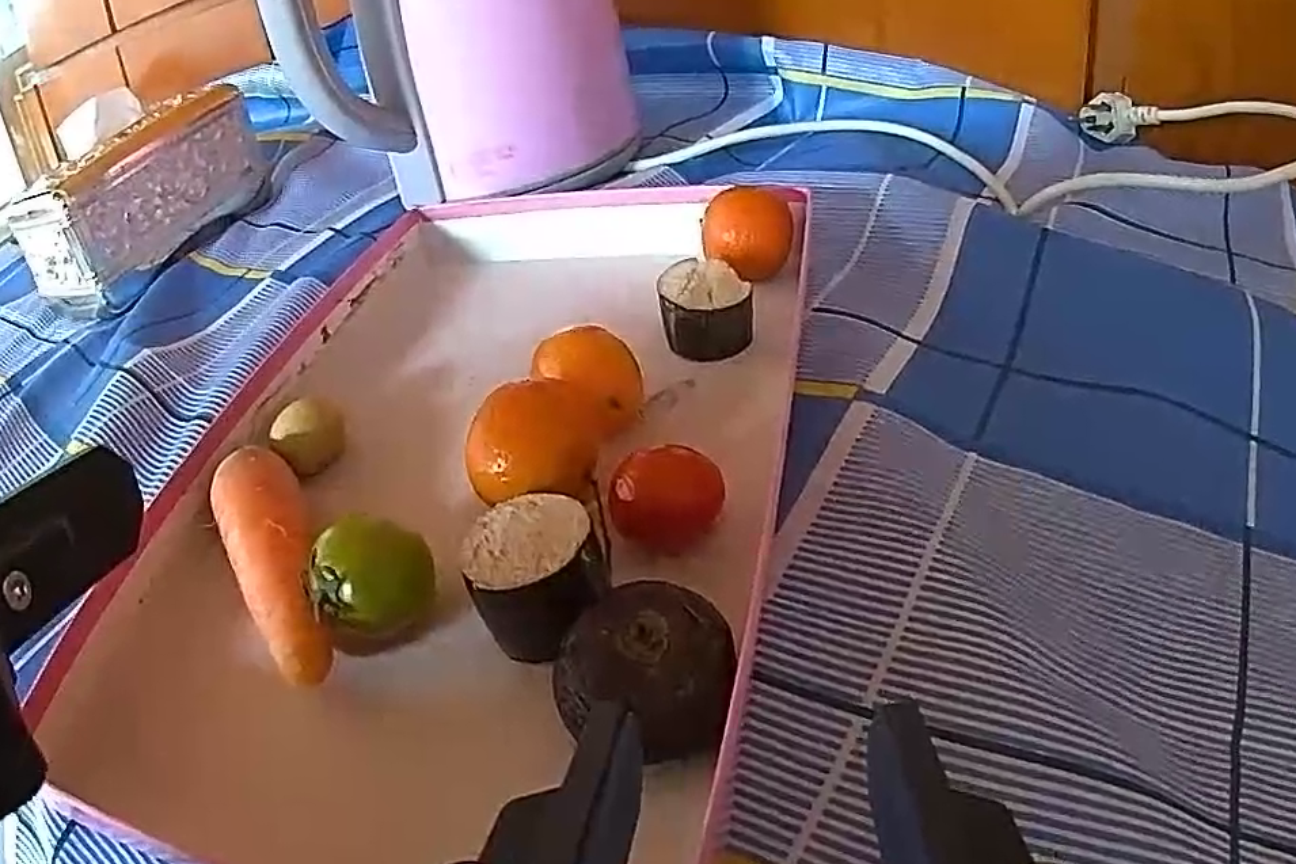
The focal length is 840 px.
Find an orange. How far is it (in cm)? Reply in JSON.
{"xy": [752, 220], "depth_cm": 30.6}
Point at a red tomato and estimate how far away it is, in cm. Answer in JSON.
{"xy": [669, 490], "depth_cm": 21.1}
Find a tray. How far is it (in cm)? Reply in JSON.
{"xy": [330, 796], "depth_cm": 17.1}
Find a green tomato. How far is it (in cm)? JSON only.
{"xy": [375, 582], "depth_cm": 18.9}
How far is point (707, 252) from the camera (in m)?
0.315
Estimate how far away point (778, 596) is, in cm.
21.4
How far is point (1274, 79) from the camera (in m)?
0.377
